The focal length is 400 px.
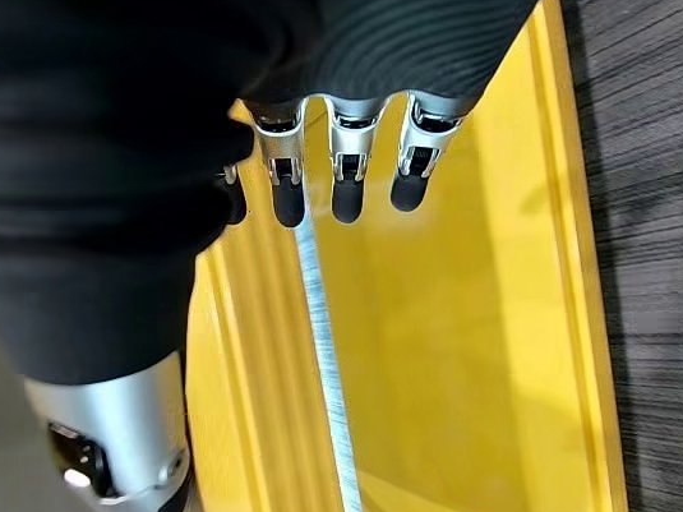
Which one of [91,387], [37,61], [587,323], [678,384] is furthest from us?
[678,384]

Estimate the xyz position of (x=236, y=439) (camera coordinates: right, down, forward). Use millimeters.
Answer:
(-39, 69, 144)

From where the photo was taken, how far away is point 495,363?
1.243 feet

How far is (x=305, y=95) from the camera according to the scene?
0.09 meters

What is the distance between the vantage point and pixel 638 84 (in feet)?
1.31

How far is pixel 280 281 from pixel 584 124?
0.42 meters

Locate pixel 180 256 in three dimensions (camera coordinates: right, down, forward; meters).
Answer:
(-0.024, 0.000, 0.059)

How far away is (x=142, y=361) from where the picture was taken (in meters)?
0.06

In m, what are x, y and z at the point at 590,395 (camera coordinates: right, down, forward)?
(0.199, 0.112, 0.318)

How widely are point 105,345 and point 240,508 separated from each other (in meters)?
0.13

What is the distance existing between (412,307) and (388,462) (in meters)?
0.24

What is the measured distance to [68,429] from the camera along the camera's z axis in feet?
0.21

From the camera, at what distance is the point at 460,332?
0.41 metres

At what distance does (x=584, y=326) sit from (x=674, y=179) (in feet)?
0.60

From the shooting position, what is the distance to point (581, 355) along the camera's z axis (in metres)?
0.32

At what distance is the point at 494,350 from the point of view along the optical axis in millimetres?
377

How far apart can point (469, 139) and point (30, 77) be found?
375mm

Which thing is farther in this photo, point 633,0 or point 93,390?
point 633,0

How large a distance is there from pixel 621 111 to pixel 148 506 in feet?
1.63

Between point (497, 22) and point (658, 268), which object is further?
point (658, 268)

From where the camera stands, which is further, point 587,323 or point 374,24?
point 587,323

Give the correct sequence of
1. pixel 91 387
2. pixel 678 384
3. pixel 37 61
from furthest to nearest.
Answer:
1. pixel 678 384
2. pixel 91 387
3. pixel 37 61

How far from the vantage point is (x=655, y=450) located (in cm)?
40.9
